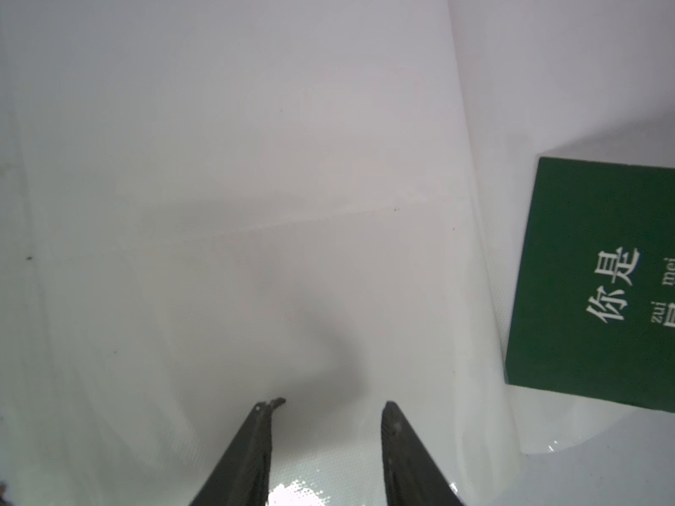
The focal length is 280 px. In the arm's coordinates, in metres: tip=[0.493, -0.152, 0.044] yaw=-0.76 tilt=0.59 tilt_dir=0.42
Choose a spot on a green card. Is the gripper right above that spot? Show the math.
Green card: at (609, 331)
Spot straight below the gripper: (304, 387)
Error right in the image ≈ 0.138 m
Error up in the image ≈ 0.019 m
Image right, in the arm's axes = (cos(yaw), sin(yaw)) = (cos(-0.76), sin(-0.76)) = (0.725, -0.689)
Image up, in the arm's axes = (-sin(yaw), cos(yaw)) = (0.689, 0.725)
Move = error right × image right + error up × image up = 0.138 × (0.725, -0.689) + 0.019 × (0.689, 0.725) = (0.113, -0.081) m
Goal = tip + move = (0.493, -0.152) + (0.113, -0.081) = (0.606, -0.233) m
Distance to move = √(0.113² + (-0.081)²) = 0.139 m
Lined up (within 0.02 m)? 0.139 ≥ 0.02, so no
